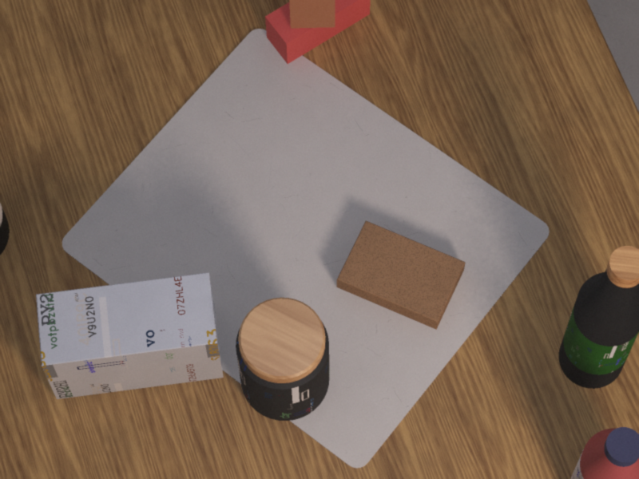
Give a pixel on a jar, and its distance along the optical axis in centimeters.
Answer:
(283, 358), 155.5 centimeters

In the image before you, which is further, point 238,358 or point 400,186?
point 400,186

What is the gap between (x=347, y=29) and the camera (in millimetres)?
1815

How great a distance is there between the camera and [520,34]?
1.811 m

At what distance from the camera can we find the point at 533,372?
5.488ft

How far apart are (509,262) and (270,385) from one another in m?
0.286

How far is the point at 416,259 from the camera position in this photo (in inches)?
66.62

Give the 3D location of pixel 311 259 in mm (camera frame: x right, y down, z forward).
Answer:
(-8, 18, 1717)

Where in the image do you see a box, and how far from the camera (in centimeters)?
(128, 335), 158.7 centimeters

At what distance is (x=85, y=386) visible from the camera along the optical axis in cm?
164.3

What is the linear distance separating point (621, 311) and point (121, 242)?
1.609 ft

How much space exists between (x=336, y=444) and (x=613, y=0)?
1.396 m

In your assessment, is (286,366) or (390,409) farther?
(390,409)

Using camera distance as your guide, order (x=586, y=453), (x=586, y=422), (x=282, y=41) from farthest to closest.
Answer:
(x=282, y=41) → (x=586, y=422) → (x=586, y=453)

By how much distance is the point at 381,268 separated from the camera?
1689 mm

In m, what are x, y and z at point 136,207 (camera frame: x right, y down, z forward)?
(-0.175, -0.031, 1.739)

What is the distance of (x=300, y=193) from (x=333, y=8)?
0.588 feet

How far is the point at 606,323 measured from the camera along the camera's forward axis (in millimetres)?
1528

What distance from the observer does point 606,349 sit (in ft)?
5.141
